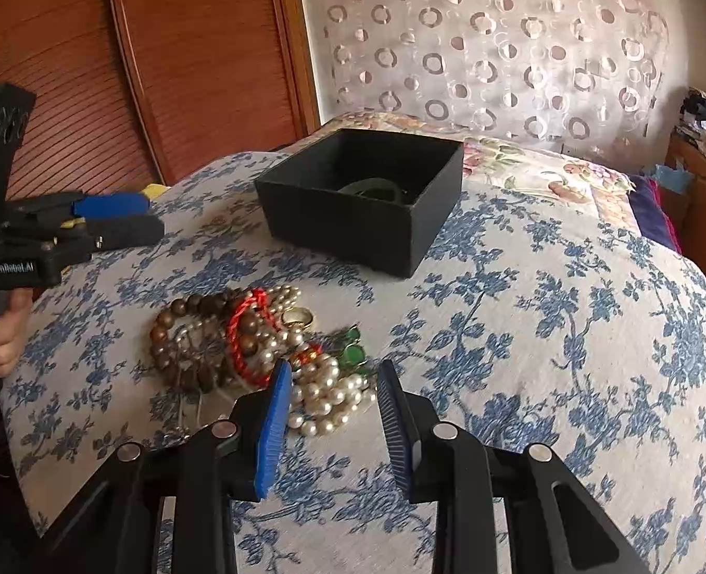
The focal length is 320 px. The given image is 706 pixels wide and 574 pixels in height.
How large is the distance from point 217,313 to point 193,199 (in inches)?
9.06

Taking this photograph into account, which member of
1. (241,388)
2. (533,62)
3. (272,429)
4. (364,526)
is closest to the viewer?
(272,429)

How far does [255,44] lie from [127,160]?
67.2 centimetres

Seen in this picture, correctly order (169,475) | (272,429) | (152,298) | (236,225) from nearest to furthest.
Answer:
(169,475)
(272,429)
(152,298)
(236,225)

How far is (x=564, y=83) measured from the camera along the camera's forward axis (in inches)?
50.65

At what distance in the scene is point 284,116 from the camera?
122.4 cm

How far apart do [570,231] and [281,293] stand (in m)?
0.25

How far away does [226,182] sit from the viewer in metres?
0.38

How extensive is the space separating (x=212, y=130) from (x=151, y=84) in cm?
30.4

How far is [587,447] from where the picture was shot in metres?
0.12

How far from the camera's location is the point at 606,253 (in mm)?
212

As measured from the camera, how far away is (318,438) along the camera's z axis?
0.14 metres

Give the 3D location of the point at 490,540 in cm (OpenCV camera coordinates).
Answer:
(2.6, 4.6, 4.1)

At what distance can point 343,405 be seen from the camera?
14.5 centimetres

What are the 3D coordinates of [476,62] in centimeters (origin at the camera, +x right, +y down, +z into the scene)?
(77.0, -135.4, 148.4)

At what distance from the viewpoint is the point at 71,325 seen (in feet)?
0.71

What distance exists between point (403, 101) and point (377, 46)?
436 millimetres

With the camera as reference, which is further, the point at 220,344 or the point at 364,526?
the point at 220,344

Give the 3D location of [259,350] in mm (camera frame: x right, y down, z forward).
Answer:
(-51, 35, 167)

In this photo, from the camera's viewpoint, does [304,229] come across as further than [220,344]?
Yes

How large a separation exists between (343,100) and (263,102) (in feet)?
3.93

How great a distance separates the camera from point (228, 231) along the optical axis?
0.942 feet

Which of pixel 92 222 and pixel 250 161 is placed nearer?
pixel 92 222
